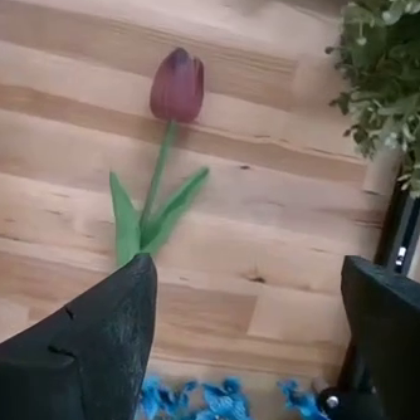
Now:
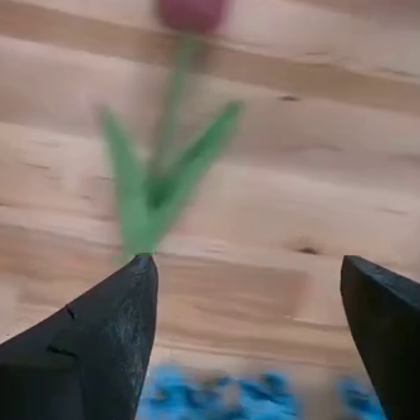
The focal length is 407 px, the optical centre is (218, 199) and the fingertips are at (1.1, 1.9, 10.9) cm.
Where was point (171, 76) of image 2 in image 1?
[159, 149]
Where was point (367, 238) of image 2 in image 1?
[301, 269]
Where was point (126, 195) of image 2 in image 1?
[121, 234]
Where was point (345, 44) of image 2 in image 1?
[282, 130]
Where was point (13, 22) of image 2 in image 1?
[46, 107]
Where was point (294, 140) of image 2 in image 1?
[247, 196]
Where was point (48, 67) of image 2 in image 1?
[68, 140]
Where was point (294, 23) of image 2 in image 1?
[248, 115]
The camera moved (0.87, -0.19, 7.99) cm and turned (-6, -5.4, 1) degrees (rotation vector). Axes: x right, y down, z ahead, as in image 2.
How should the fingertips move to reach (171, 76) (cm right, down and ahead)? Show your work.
Same point in image 1: (159, 149)
Lens distortion: small
Without the rotation = (159, 149) rotated by (6, 5.4, -1) degrees = (196, 106)
Parallax in y = 106 - 76 = 30 px
Pixels from centre = 106 - 199 = -93 px
Depth = (focal length × move down - pixels from centre × move ahead) / parallax = (407 × (-0.19) - (-93) × 7.99) / 30 = (-77.33 - (-743.07)) / 30 = 665.74 / 30 = 22.2 cm
Right of the camera = (x - centre x) × depth / focal length = (171 - 218) × 22.2 / 407 = -2.6 cm
Down from the camera = (y - centre y) × depth / focal length = (76 - 199) × 22.2 / 407 = -6.7 cm
Offset = (right, down, depth) - fingertips = (-2.6, -6.7, 22.2) - (1.1, 1.9, 10.9) = (-3.7, -8.6, 11.3) cm
Between the fingers? no
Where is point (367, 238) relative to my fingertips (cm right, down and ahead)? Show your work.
Same point in image 1: (301, 269)
Lens distortion: small
Without the rotation = (301, 269) rotated by (6, 5.4, -1) degrees = (341, 225)
Parallax in x = 341 - 367 = -26 px
Pixels from centre = 341 - 218 = 123 px
Depth = (focal length × move right - pixels from centre × move ahead) / parallax = (407 × 0.87 - 123 × 7.99) / (-26) = (354.09 - 982.77) / (-26) = -628.68 / (-26) = 24.2 cm
Right of the camera = (x - centre x) × depth / focal length = (367 - 218) × 24.2 / 407 = 8.9 cm
Down from the camera = (y - centre y) × depth / focal length = (238 - 199) × 24.2 / 407 = 2.3 cm
Offset = (right, down, depth) - fingertips = (8.9, 2.3, 24.2) - (1.1, 1.9, 10.9) = (7.8, 0.4, 13.3) cm
Between the fingers? no
